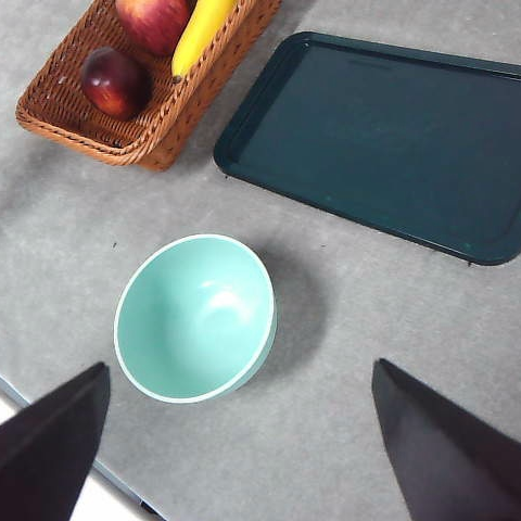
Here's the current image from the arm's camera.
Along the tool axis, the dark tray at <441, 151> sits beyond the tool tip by 27cm.
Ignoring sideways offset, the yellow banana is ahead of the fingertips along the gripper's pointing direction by 41cm.
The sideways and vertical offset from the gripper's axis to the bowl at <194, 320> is 4cm left and 11cm down.
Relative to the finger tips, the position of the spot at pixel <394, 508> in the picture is lower.
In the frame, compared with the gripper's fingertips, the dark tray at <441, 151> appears higher.
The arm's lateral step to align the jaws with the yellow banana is 3cm left.
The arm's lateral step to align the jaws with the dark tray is 15cm right.
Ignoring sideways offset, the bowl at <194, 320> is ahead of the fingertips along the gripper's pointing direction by 24cm.
